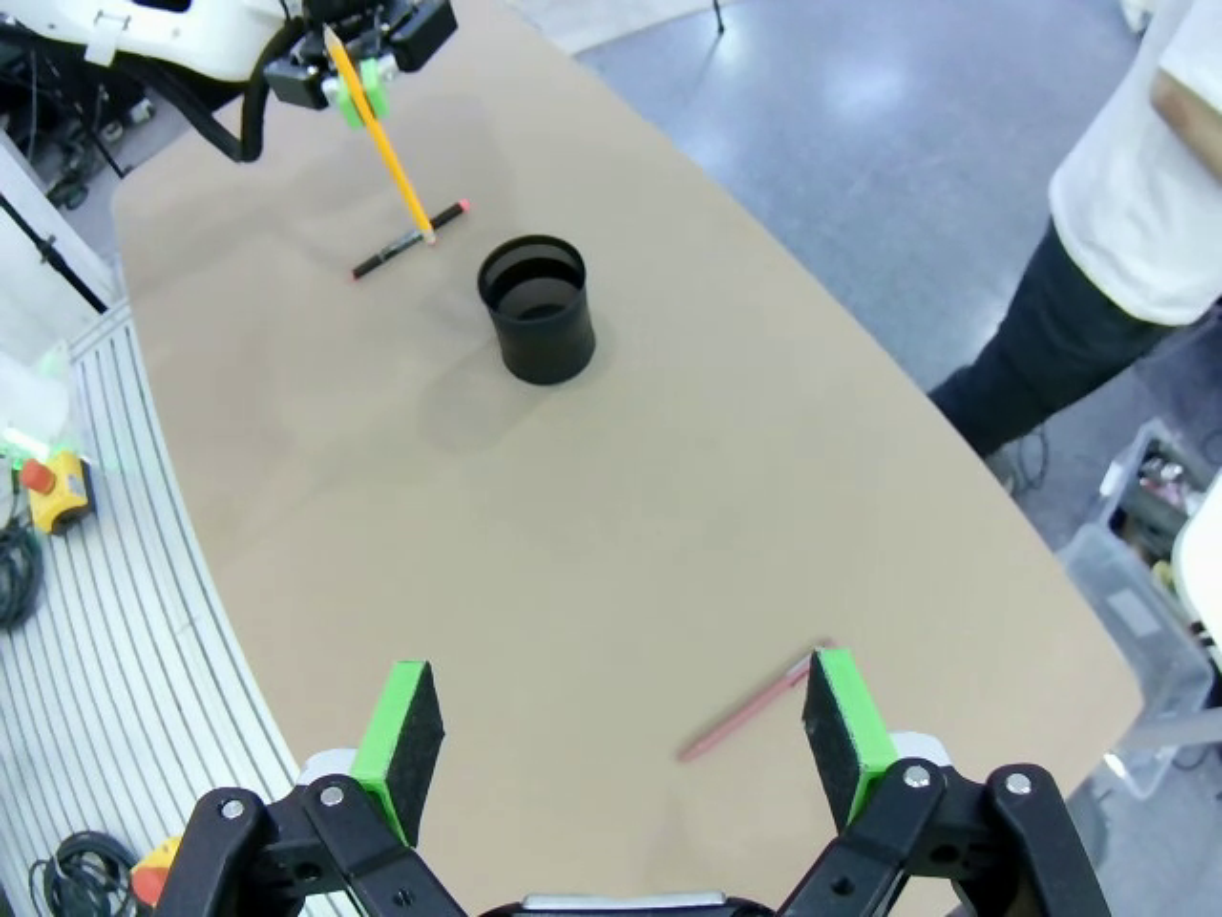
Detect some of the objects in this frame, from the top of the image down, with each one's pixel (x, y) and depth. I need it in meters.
black cup: [531, 287], 0.543 m
pink pen: [797, 673], 0.482 m
clear plastic bin: [1175, 675], 1.254 m

